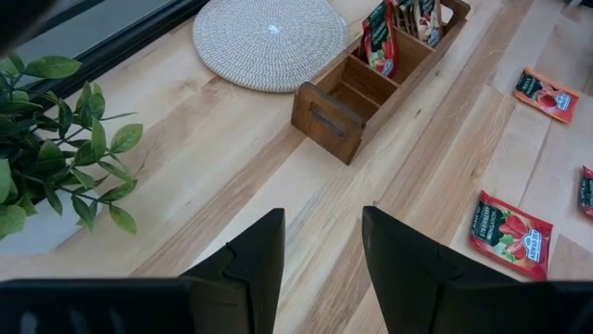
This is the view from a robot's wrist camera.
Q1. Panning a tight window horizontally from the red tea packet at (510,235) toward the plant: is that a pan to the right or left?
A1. left

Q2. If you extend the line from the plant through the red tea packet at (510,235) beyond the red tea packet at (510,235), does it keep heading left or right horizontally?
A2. right

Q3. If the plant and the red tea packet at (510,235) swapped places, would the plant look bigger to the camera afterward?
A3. no

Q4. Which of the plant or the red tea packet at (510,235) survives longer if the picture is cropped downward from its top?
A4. the red tea packet

